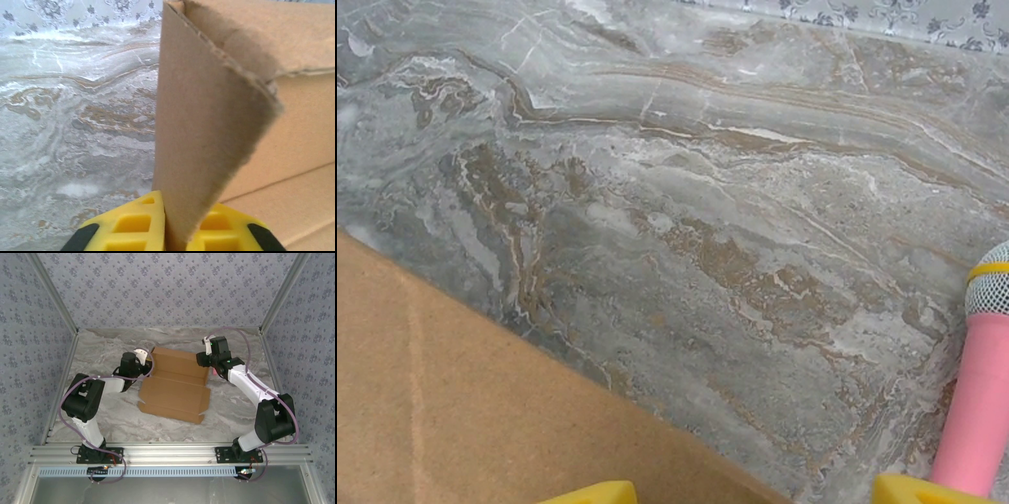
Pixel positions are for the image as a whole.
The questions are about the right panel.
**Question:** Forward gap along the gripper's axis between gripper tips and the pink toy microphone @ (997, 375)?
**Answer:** 129 mm

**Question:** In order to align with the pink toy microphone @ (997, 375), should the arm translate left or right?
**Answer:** right

